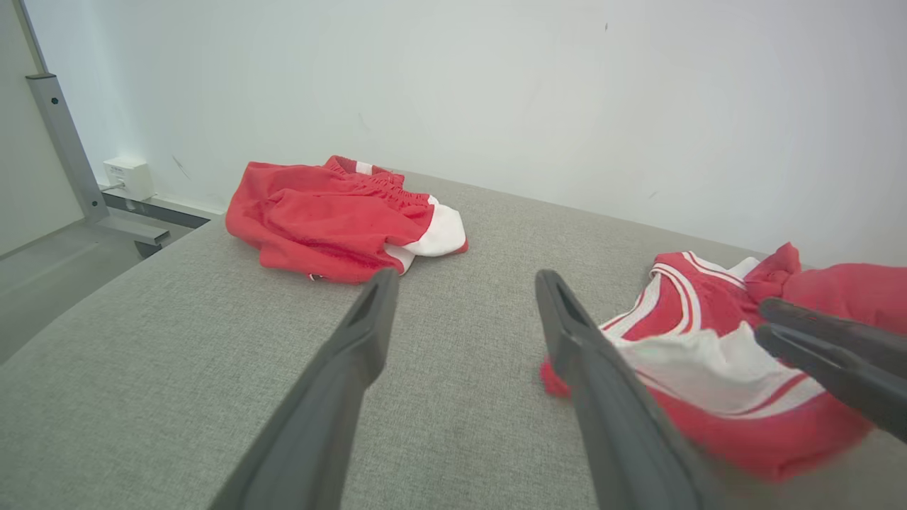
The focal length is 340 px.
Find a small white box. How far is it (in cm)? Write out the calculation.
Position in the image: (127, 171)
Endpoints: (108, 178), (150, 178)
Apparent span = 150 - 108 = 42 px
Physical span ≈ 10.3 cm
Distance from the camera = focal length × physical span / apparent span = 340 × 10.3 / 42 = 83.4 cm
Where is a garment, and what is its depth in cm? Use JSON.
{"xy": [335, 224], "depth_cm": 27.6}
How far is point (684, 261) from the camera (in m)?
0.339
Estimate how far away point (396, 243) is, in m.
0.265
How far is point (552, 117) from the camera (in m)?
0.607
